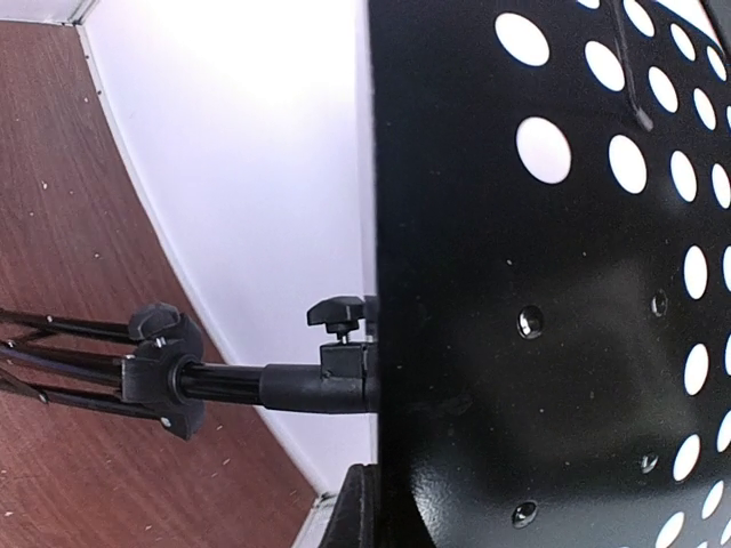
> What's the distance to pixel column 182, row 225 from the camera position, in inches? A rough figure will do. Format: JSON
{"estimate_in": 25}
> Pixel column 85, row 153 — depth, in inches? A rough figure will do. Format: JSON
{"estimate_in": 20}
> Compute the depth of pixel column 73, row 449 in camera coordinates. Use inches. A rough figure will do. Format: JSON
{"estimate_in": 14}
> Of the two, pixel column 634, row 380 and pixel column 223, row 493, which one is farther back? Format: JSON
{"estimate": "pixel column 223, row 493"}
> Find out if pixel column 687, row 142 is farther than 3 inches from the camera
Format: JSON
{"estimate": true}
